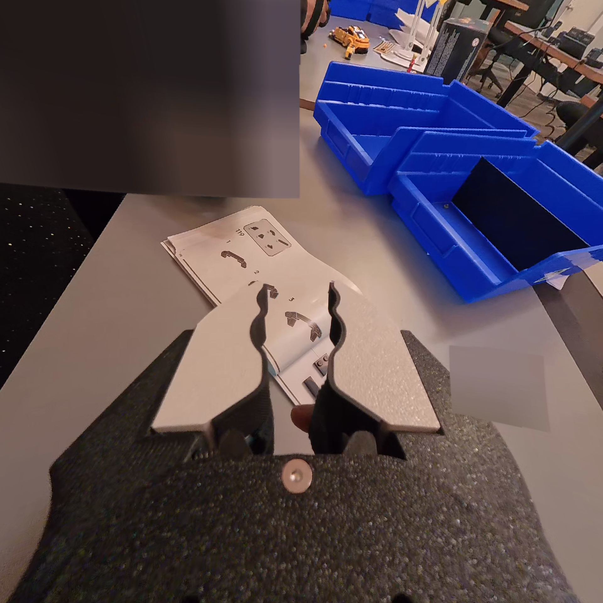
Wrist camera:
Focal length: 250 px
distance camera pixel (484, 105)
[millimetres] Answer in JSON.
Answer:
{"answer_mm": 452}
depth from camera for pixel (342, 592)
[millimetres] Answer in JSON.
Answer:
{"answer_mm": 37}
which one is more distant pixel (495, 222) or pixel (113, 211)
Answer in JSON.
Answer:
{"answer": "pixel (495, 222)"}
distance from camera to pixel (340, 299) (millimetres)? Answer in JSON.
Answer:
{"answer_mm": 111}
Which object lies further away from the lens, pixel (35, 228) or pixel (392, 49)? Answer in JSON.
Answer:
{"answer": "pixel (392, 49)"}
